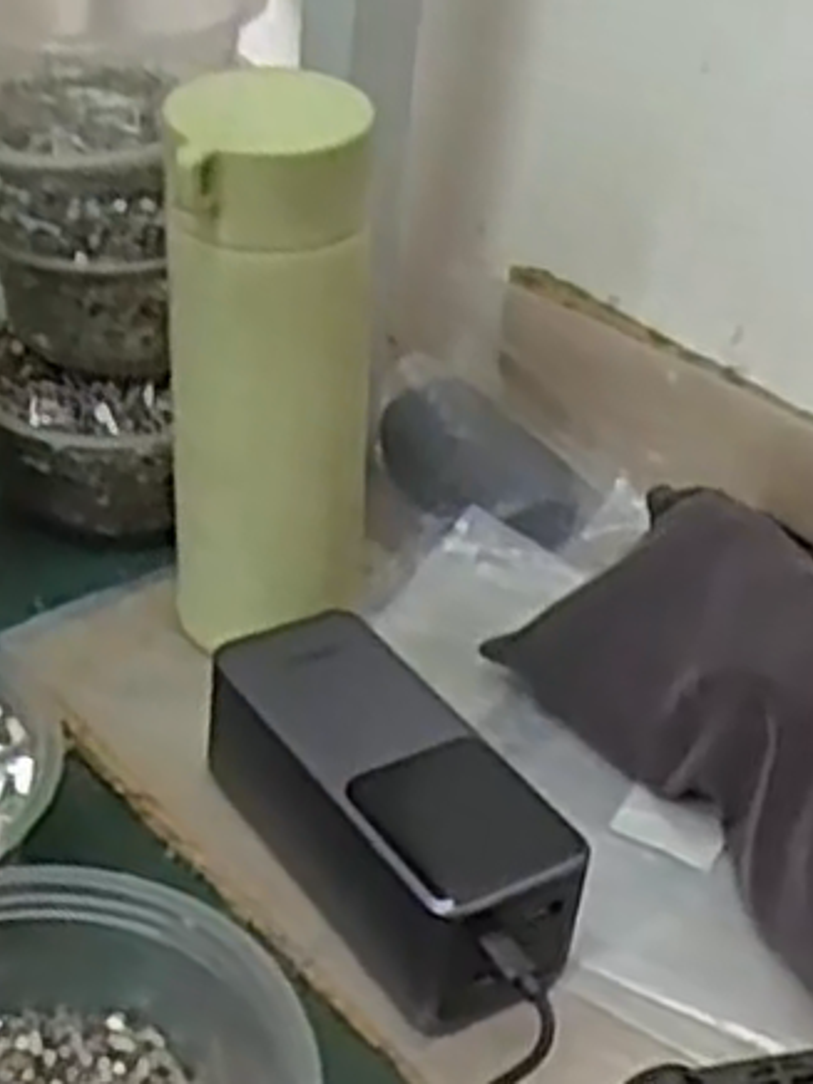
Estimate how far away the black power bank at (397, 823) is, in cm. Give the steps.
Edges: (263, 630), (550, 984)
Physical size ~ 13.6 cm
Apparent size = sqrt((550 - 263)**2 + (984 - 630)**2) = 456 px
Focal length ~ 1630 px
Depth = focal length * physical size / apparent size = 1630 * 13.6 / 456 = 48.6 cm
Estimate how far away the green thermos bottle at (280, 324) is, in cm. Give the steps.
Edges: (266, 66), (266, 628)
Physical size ~ 18.5 cm
Apparent size = 628 - 66 = 562 px
Depth = focal length * physical size / apparent size = 1630 * 18.5 / 562 = 53.7 cm
